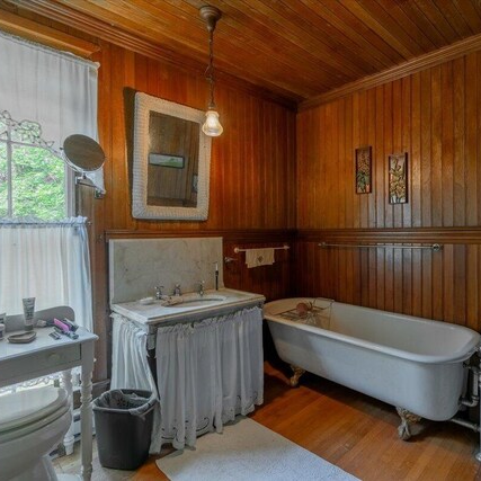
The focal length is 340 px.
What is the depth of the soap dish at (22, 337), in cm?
157.4
